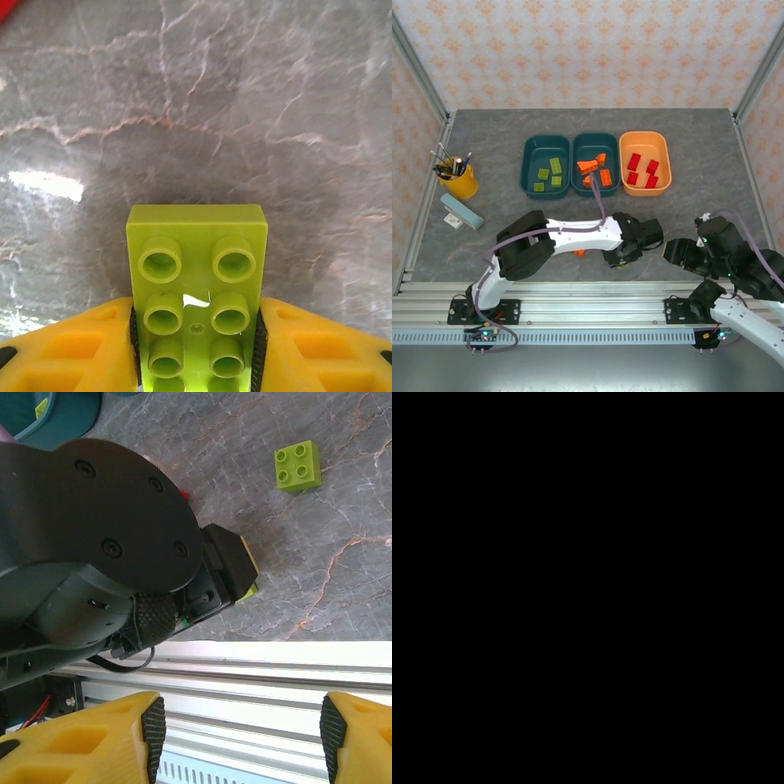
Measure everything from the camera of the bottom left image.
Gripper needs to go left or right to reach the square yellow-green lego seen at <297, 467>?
right
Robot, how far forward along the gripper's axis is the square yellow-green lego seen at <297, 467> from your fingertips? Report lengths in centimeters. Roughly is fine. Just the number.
20
